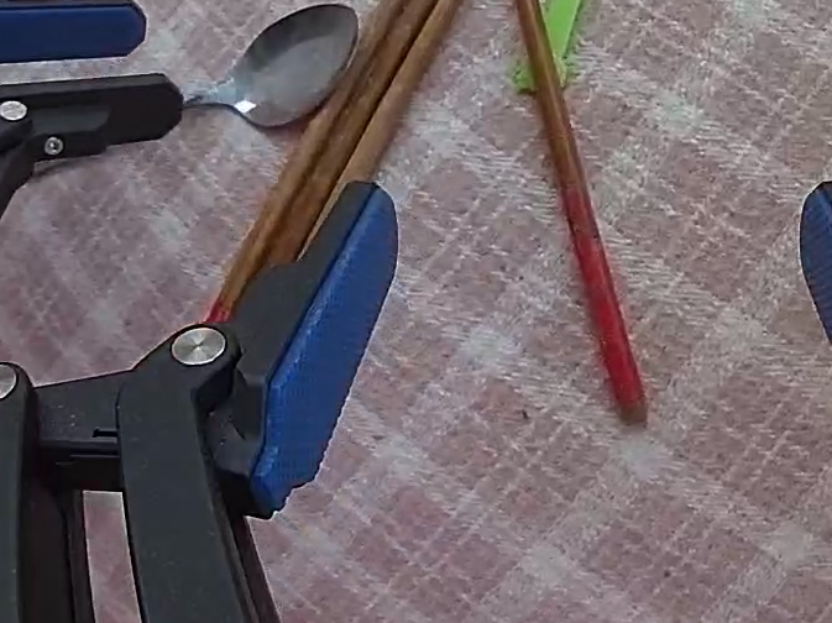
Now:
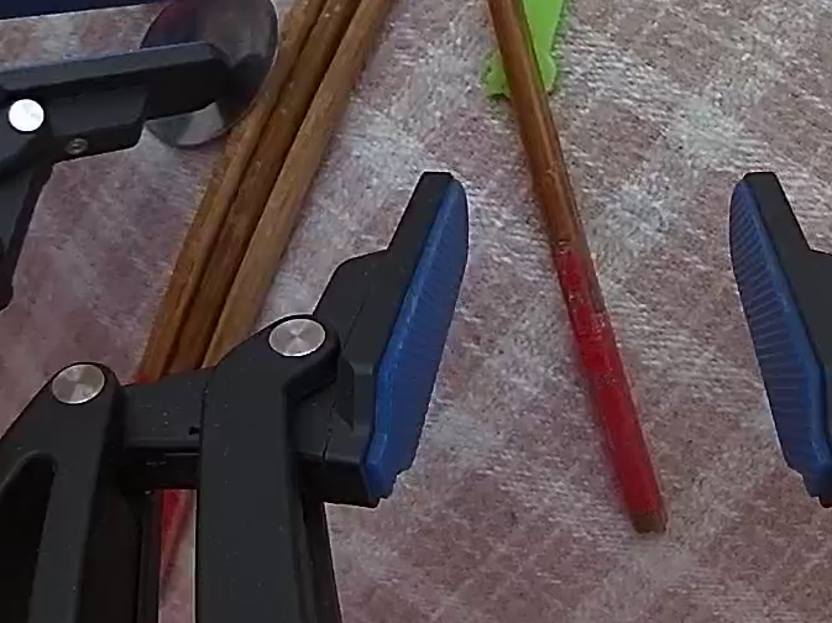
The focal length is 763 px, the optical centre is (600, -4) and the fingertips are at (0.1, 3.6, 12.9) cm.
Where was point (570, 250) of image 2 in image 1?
[576, 199]
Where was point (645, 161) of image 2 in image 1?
[631, 135]
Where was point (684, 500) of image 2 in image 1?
[661, 399]
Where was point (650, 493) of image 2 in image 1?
[634, 391]
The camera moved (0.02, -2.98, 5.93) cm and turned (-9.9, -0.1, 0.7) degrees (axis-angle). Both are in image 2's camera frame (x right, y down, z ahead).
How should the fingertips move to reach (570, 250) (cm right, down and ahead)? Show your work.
Same point in image 1: (576, 199)
Lens distortion: small
With the camera's turn undone = (576, 199) rotated by (9.9, 0.1, -0.7) degrees = (580, 63)
Parallax in y = 63 - 250 = -187 px
Pixels from centre = 63 - (-4) = 67 px
Depth = (focal length * move down - pixels from centre * move ahead) / parallax = (763 * (-2.98) - 67 * 5.93) / (-187) = (-2273.74 - 397.31) / (-187) = -2671.05 / (-187) = 14.3 cm
Right of the camera = (x - centre x) * depth / focal length = (570 - 600) * 14.3 / 763 = -0.6 cm
Down from the camera = (y - centre y) * depth / focal length = (250 - (-4)) * 14.3 / 763 = 4.8 cm
Offset = (right, down, depth) - fingertips = (-0.6, 4.8, 14.3) - (0.1, 3.6, 12.9) = (-0.7, 1.2, 1.4) cm
Would the fingertips close on that exact spot? maybe
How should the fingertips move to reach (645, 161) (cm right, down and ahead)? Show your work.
Same point in image 1: (631, 135)
Lens distortion: small
With the camera's turn undone = (631, 135) rotated by (9.9, 0.1, -0.7) degrees = (633, 1)
Parallax in y = 1 - 161 = -160 px
Pixels from centre = 1 - (-4) = 5 px
Depth = (focal length * move down - pixels from centre * move ahead) / parallax = (763 * (-2.98) - 5 * 5.93) / (-160) = (-2273.74 - 29.65) / (-160) = -2303.39 / (-160) = 14.4 cm
Right of the camera = (x - centre x) * depth / focal length = (645 - 600) * 14.4 / 763 = 0.8 cm
Down from the camera = (y - centre y) * depth / focal length = (161 - (-4)) * 14.4 / 763 = 3.1 cm
Offset = (right, down, depth) - fingertips = (0.8, 3.1, 14.4) - (0.1, 3.6, 12.9) = (0.7, -0.5, 1.5) cm
Would the fingertips close on that exact spot? no
